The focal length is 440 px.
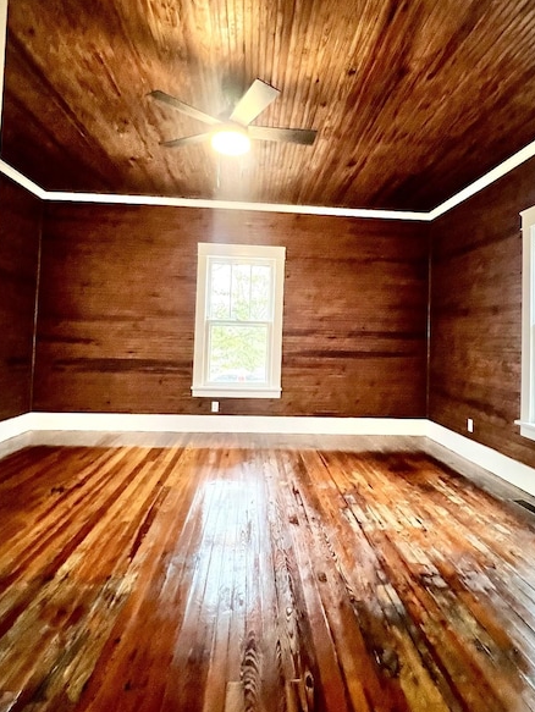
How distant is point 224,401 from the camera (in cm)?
559

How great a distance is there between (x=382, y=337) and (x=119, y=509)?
375 centimetres

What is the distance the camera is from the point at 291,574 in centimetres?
232

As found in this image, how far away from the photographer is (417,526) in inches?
114

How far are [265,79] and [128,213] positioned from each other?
10.4ft

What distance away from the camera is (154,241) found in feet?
18.0

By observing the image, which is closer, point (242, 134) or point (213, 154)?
point (242, 134)

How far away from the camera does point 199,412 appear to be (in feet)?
18.3

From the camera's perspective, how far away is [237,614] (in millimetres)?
1992

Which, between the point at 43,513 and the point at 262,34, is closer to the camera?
the point at 262,34

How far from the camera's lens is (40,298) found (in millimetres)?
5445

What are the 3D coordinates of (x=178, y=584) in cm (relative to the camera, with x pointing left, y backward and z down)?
(41, -223, 107)

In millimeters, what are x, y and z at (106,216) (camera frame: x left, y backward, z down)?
(1964, -5427, -1735)

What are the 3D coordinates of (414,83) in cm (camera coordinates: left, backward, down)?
(-95, -268, -176)

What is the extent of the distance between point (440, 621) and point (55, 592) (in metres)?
1.69

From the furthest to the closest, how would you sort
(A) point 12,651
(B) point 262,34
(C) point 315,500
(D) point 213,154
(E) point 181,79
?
(D) point 213,154, (C) point 315,500, (E) point 181,79, (B) point 262,34, (A) point 12,651

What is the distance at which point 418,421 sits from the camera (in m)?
5.64

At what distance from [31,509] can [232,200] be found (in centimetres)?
389

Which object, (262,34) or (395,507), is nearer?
(262,34)

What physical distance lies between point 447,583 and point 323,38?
2924 millimetres

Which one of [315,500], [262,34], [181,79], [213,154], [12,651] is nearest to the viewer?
[12,651]

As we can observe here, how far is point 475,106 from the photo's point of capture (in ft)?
9.57

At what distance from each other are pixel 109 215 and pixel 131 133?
6.34 ft
